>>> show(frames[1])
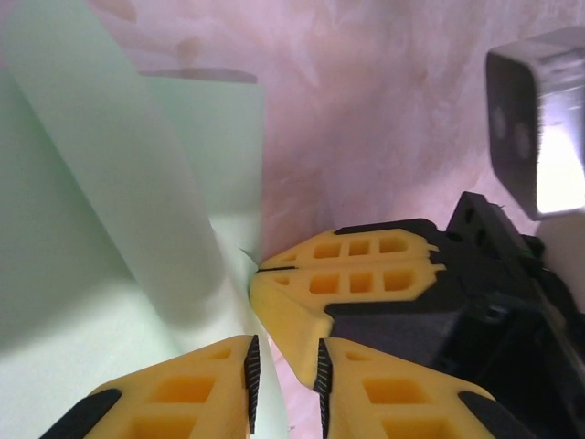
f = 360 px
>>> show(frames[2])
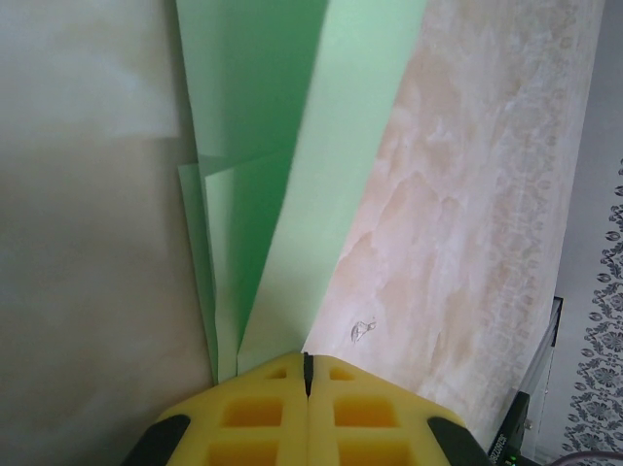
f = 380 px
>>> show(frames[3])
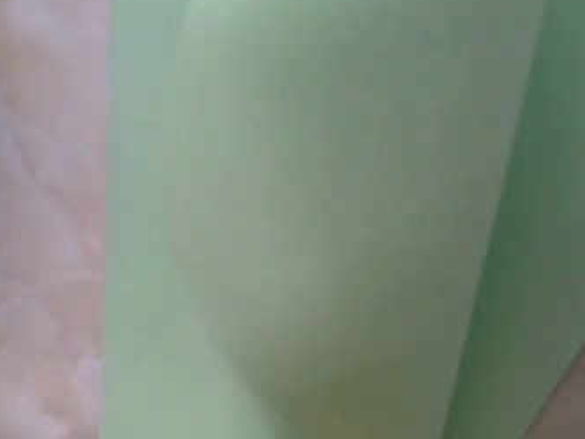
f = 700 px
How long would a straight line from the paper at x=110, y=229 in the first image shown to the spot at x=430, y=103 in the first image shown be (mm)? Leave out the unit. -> 179
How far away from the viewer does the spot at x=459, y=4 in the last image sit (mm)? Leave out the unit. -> 77
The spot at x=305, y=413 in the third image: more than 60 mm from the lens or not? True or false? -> True
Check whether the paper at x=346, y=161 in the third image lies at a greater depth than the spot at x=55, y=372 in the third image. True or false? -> False
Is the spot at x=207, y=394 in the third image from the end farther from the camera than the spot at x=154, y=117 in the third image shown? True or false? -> False
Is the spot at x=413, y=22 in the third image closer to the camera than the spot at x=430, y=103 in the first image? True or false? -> True
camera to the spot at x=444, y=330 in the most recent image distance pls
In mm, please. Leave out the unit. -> 80
